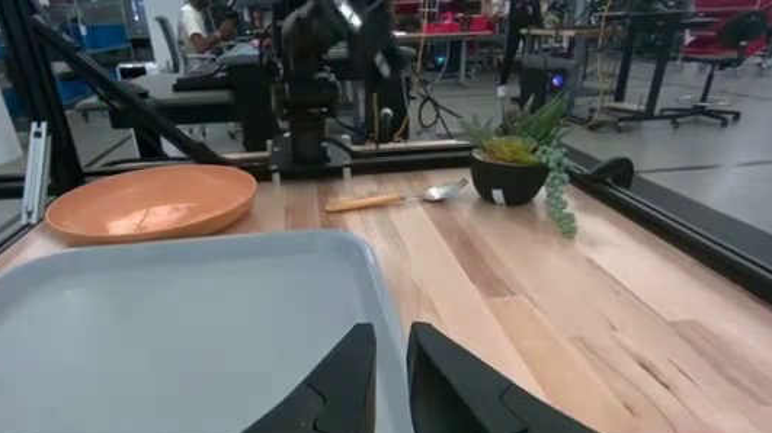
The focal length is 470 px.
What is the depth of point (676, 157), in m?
3.528
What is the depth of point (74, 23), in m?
4.023
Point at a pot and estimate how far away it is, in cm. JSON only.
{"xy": [508, 182], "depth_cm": 58.1}
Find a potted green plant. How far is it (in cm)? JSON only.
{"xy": [518, 154], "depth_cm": 56.7}
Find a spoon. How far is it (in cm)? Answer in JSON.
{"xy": [447, 189], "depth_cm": 63.5}
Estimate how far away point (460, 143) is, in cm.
82.7
